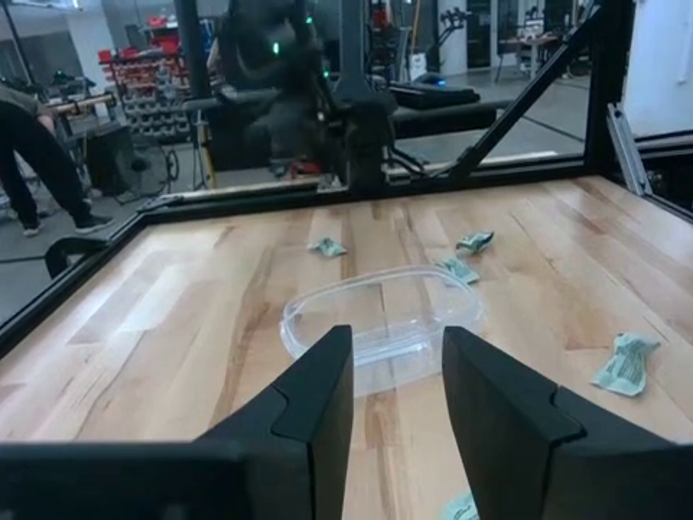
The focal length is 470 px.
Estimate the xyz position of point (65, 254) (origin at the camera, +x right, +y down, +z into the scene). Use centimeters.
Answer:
(-37.9, -0.7, 63.5)

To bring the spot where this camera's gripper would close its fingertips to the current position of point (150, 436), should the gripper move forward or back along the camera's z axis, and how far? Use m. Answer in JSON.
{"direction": "forward", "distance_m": 0.217}

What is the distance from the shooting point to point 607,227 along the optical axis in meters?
0.539

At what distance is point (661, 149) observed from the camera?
0.705 metres

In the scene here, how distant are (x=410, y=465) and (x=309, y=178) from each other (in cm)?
56.2

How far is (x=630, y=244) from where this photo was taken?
0.492m

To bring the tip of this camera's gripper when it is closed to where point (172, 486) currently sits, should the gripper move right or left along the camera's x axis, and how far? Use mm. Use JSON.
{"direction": "left", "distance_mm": 26}

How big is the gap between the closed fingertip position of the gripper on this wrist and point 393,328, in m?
0.300

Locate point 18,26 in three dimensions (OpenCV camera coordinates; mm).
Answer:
(-2285, -1622, 3282)

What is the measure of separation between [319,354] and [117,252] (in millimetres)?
633

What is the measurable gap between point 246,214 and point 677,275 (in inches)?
21.77

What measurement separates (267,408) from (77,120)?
156.73 inches

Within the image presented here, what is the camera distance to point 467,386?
8.6 cm

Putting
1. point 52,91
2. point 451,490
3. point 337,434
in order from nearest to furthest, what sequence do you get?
point 337,434 < point 451,490 < point 52,91

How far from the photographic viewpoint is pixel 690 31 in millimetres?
2611

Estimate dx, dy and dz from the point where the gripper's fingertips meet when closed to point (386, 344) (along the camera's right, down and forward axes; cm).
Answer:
(2.1, 5.0, 27.8)

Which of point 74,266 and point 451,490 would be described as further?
point 74,266

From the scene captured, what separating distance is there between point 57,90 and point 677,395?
13.414ft

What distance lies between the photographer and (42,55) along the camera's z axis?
3.373 metres

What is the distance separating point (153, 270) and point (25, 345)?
159 millimetres

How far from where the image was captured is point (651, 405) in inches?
11.78

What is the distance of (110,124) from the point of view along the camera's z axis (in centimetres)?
326.4

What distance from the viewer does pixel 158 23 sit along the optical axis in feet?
11.352

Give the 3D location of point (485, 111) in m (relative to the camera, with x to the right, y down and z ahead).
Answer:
(0.219, -0.233, 0.732)

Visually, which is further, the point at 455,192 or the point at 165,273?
the point at 455,192

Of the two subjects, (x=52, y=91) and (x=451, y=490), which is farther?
(x=52, y=91)

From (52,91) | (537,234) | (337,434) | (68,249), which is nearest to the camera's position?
(337,434)
